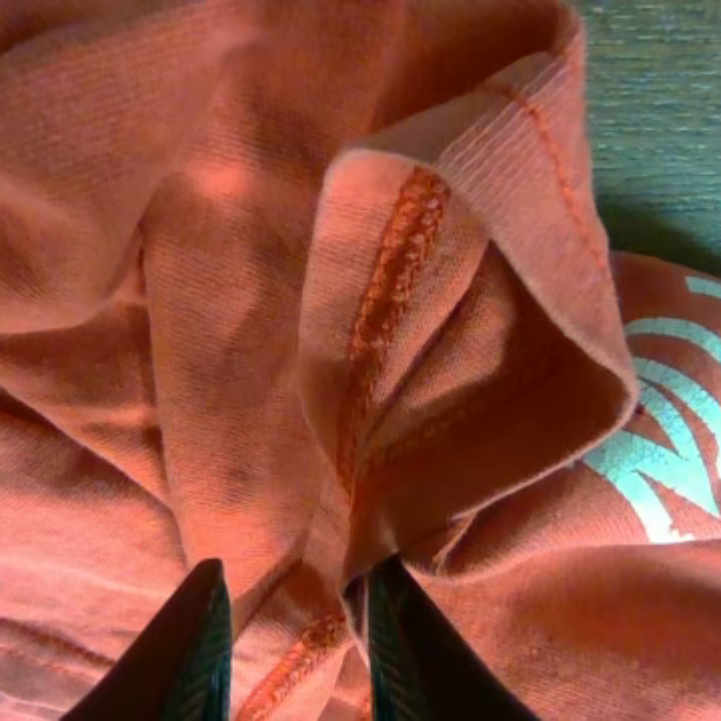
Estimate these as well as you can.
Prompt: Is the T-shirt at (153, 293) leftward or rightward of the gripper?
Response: Left, that's it.

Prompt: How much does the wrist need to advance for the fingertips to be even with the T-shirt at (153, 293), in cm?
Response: Estimated 3.5 centimeters.

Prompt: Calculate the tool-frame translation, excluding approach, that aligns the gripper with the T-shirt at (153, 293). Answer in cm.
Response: Go 2.5 centimeters left and 3.3 centimeters up.

